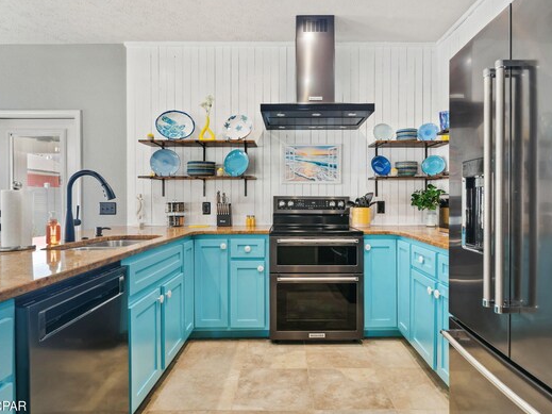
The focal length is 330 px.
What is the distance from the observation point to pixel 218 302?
2.74 metres

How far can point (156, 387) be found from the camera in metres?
2.12

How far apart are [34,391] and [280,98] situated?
2.88m

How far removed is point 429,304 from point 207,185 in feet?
7.33

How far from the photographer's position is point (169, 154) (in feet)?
10.7

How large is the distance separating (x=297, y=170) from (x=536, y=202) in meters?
2.53

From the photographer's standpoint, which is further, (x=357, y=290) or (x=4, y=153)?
(x=4, y=153)

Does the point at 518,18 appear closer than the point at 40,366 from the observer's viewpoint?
Yes

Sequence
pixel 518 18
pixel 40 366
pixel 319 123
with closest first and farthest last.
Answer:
pixel 518 18 < pixel 40 366 < pixel 319 123

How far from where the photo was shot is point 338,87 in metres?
3.26

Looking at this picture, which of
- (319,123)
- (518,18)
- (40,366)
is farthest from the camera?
(319,123)

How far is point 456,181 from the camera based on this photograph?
1.25 metres

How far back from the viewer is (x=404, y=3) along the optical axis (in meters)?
2.52

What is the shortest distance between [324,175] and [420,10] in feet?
5.25

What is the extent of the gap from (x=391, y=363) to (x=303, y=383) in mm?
687

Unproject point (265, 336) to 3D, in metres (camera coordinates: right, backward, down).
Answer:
(-0.08, -2.78, 1.08)

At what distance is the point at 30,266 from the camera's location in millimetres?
1235

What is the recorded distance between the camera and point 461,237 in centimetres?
123

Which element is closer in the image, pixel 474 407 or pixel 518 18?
pixel 518 18

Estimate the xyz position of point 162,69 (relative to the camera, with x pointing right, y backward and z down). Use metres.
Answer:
(-1.12, -3.30, -1.36)

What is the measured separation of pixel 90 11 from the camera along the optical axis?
271 cm

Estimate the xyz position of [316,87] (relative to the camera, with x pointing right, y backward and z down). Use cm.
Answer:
(35, -282, -103)

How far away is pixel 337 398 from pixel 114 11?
3271mm
